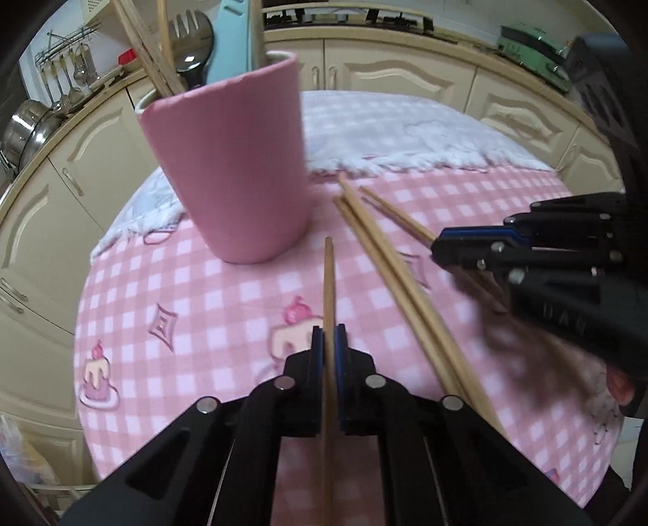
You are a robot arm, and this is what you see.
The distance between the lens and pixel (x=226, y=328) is 13 centimetres.
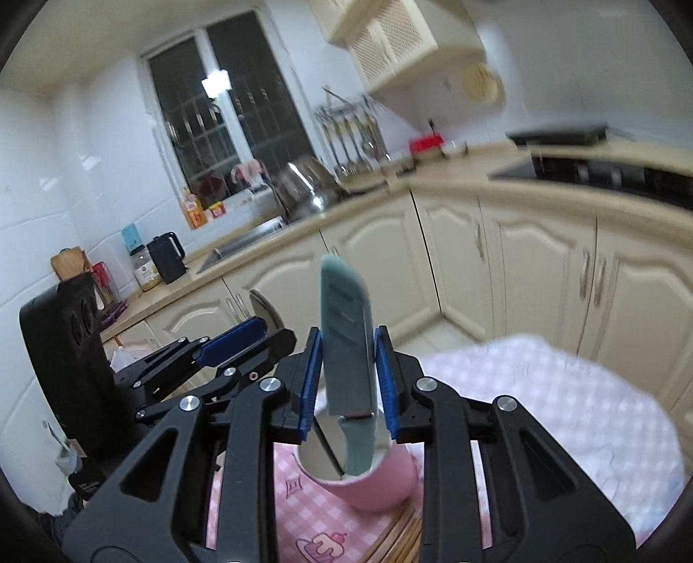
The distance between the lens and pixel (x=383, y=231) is 113 centimetres.
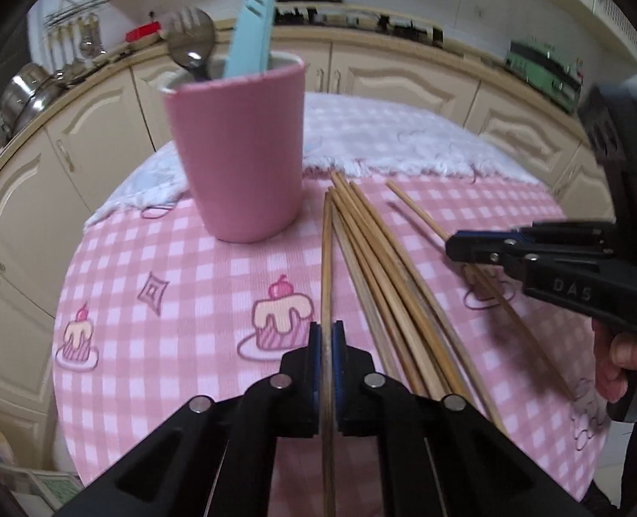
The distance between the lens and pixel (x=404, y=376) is 12 centimetres.
